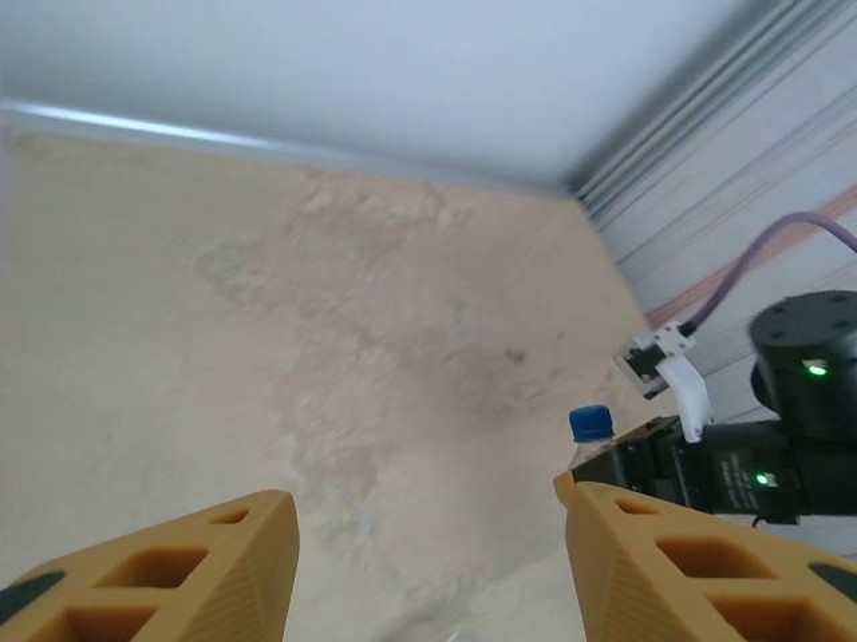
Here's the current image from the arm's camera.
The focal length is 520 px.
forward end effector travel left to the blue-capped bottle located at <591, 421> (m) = 0.241
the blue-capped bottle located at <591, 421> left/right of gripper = right
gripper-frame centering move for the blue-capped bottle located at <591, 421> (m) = 0.121 to the right, 0.164 down
